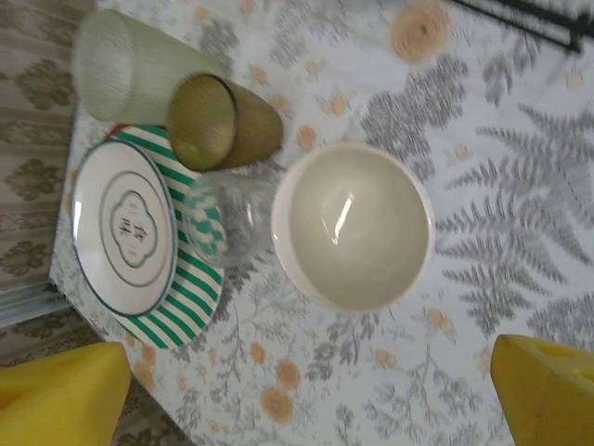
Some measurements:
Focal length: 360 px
Prompt: Determine the left-right offset of the cream plate at (x=123, y=226) from the fingertips. Use centimetres. A rough figure will do. Digits only. Use signs: + is right.
Response: -21

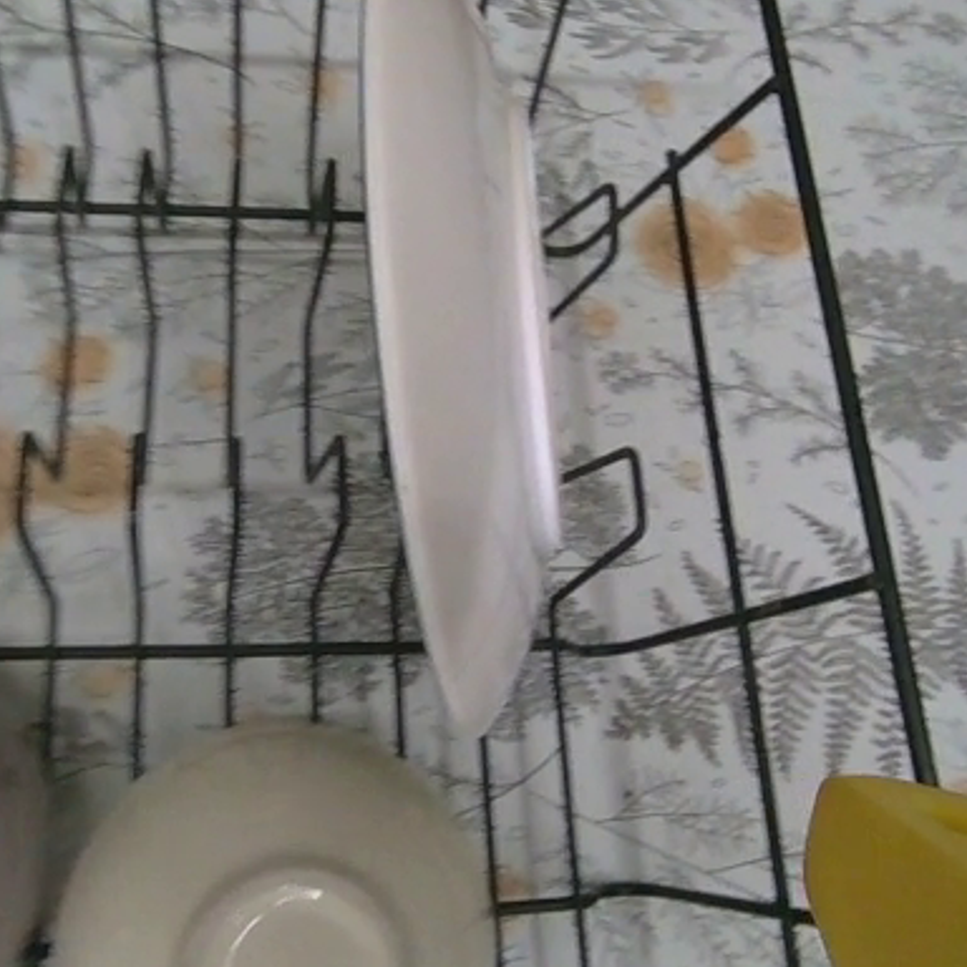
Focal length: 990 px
Prompt: Determine the left-right offset of the dish rack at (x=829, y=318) from the fingertips. Use centimetres. A rough figure will do. Digits only. Count right as positive.
Response: 12

